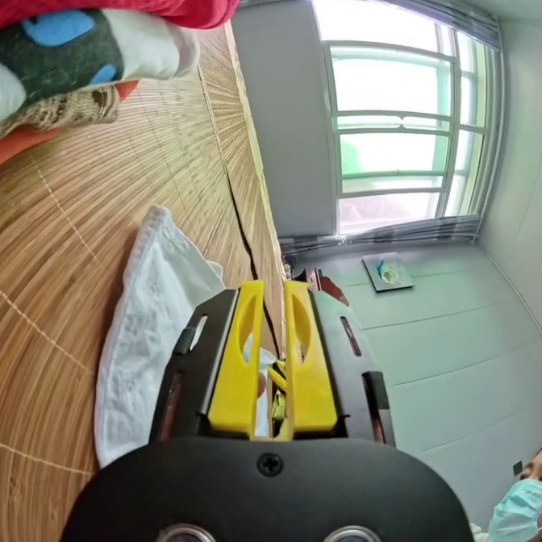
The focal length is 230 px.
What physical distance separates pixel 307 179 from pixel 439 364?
2432mm

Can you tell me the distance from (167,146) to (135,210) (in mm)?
151

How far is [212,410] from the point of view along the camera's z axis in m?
0.061

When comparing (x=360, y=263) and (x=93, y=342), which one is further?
(x=360, y=263)

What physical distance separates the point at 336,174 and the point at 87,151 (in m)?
2.682

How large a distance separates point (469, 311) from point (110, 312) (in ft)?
10.434

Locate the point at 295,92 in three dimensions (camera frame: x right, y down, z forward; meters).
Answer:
(0.245, -1.768, 1.858)

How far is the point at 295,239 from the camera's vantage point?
3012 millimetres

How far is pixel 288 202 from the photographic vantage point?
269.0 cm

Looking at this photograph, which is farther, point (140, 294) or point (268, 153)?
point (268, 153)

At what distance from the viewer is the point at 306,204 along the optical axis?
271.8cm

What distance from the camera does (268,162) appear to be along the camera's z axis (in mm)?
2348

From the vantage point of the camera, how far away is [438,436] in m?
1.299

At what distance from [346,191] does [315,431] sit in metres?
3.000

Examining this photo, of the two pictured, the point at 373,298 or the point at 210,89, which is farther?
the point at 373,298

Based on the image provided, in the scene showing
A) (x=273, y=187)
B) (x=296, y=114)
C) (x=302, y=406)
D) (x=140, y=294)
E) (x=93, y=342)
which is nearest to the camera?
(x=302, y=406)

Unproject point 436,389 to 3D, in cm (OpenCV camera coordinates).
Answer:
(156.1, 107.7, 160.3)

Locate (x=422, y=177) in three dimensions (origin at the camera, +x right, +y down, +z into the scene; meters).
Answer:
(1.990, -1.271, 2.495)

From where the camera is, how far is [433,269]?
104.15 inches

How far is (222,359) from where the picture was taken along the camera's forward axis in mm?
77

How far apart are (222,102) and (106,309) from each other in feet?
2.631

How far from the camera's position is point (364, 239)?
2953mm

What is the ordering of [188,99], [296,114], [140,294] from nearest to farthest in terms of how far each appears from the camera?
[140,294]
[188,99]
[296,114]
